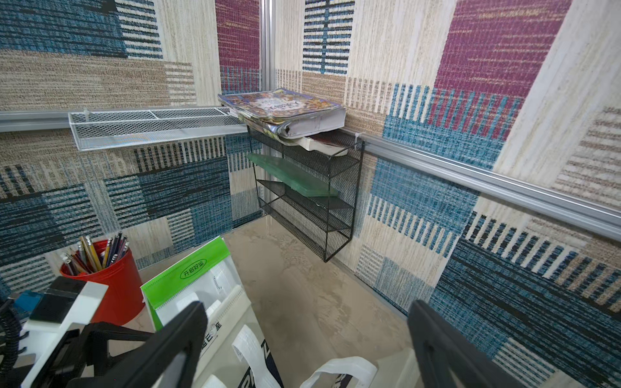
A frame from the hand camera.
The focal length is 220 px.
Q1. Estimate, in the real 3D scene, the distance from the spot at (444, 228) to the spot at (508, 156). A rough figure will do. Answer in a sentence.
A1. The estimated distance from the spot at (508, 156) to the spot at (444, 228) is 7 in.

Q2. Report the point-to-point distance between the spot at (342, 217) and the spot at (119, 28). A rough figure will do. Answer in a sentence.
A2. Going straight from the spot at (342, 217) to the spot at (119, 28) covers 27 in.

Q3. Of the two, the spot at (508, 156) and the spot at (444, 228), which one is farther back? Answer in a sentence.
A3. Of the spot at (508, 156) and the spot at (444, 228), the one sitting further away is the spot at (444, 228).

